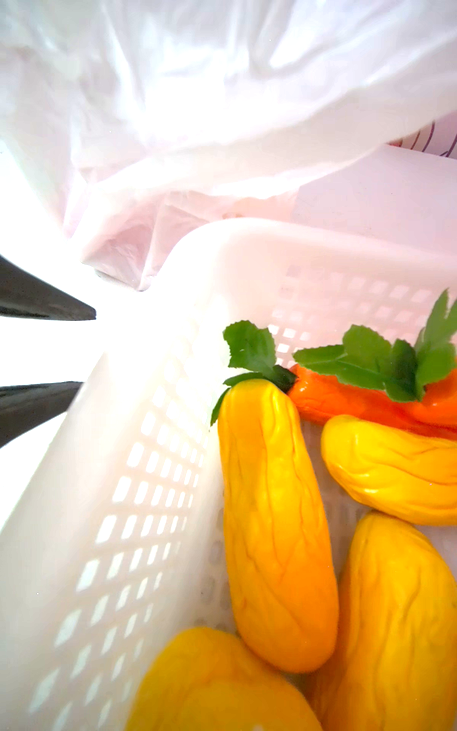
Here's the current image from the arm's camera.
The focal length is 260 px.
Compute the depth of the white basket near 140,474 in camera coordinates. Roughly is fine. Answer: 91mm
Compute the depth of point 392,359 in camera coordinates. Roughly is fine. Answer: 119mm
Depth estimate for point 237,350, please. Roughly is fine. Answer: 133mm
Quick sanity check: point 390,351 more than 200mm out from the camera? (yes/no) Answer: No
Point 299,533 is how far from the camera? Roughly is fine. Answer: 108mm
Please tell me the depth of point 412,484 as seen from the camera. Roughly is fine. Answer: 120mm
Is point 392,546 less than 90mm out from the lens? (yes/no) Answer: No
